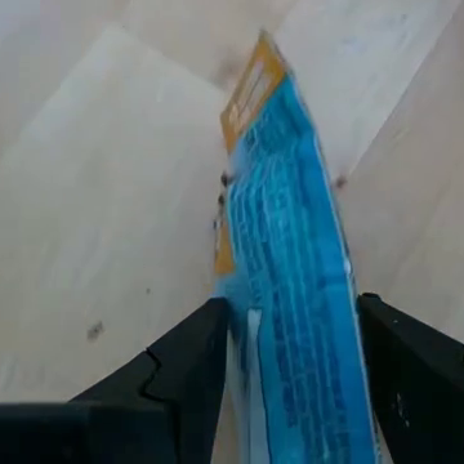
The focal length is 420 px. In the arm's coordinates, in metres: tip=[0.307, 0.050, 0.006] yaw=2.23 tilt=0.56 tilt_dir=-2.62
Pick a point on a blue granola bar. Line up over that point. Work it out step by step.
Blue granola bar: pixel (285, 259)
Spot straight below the gripper: (288, 308)
Offset right in the picture ~ -0.003 m
Offset up in the picture ~ 0.010 m
Picture right, in the arm's axes = (cos(yaw), sin(yaw)) = (cos(2.23), sin(2.23)) = (-0.612, 0.790)
Picture up, in the arm's axes = (-sin(yaw), cos(yaw)) = (-0.790, -0.612)
Move = offset right * picture right + offset up * picture up = -0.003 * (-0.612, 0.790) + 0.010 * (-0.790, -0.612) = (-0.006, -0.008) m
New position = tip + move = (0.307, 0.050) + (-0.006, -0.008) = (0.301, 0.042) m
Distance to move = sqrt((-0.006)**2 + (-0.008)**2) = 0.010 m
Already lined up (within 0.02 m)? 0.010 < 0.02, so yes
